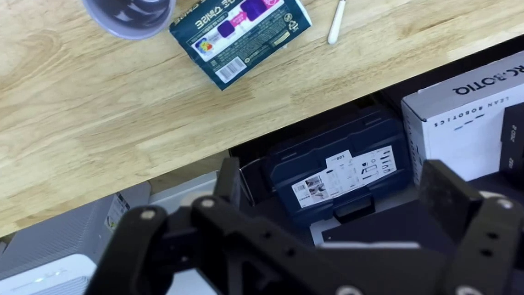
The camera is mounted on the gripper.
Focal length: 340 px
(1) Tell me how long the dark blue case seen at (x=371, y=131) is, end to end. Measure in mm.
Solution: 377 mm
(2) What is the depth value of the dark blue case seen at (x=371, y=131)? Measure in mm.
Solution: 872 mm
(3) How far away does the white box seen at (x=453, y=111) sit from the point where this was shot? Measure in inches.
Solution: 30.4 in
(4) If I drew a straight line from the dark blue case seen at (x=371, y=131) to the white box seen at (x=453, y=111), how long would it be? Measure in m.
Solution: 0.191 m
